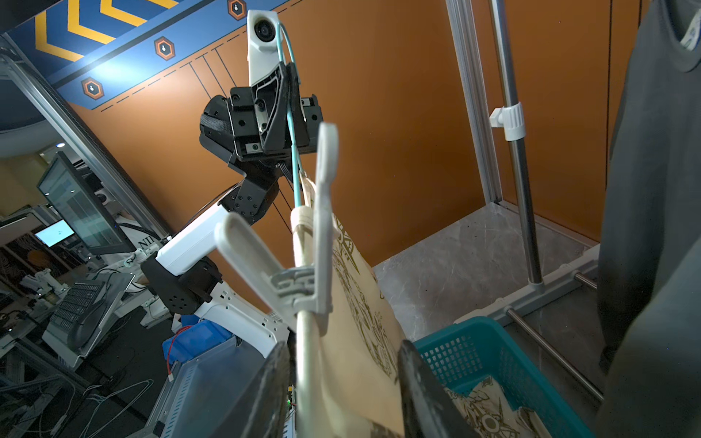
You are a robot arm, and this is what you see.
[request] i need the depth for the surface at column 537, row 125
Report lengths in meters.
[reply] About 0.624 meters from the camera.
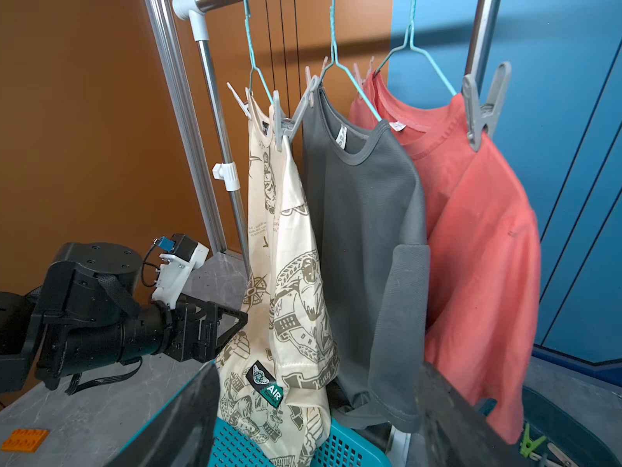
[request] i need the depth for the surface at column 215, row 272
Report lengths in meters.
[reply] About 0.915 meters from the camera.
